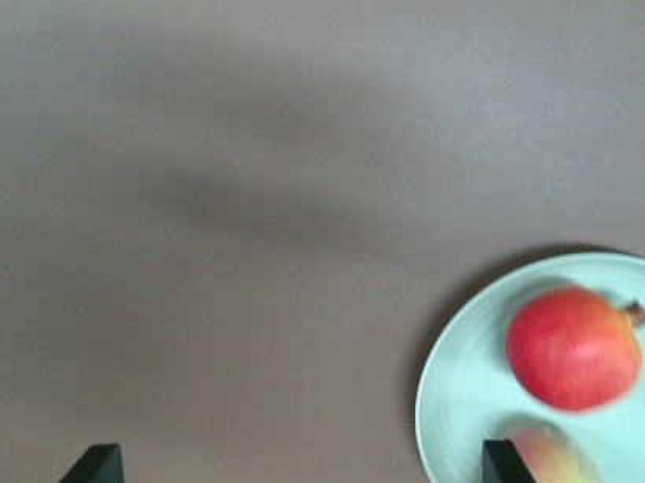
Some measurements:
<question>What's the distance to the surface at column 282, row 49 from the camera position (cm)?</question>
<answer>39.2</answer>
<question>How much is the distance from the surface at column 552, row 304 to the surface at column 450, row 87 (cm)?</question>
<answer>15.1</answer>
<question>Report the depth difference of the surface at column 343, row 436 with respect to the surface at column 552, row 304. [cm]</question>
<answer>8.5</answer>
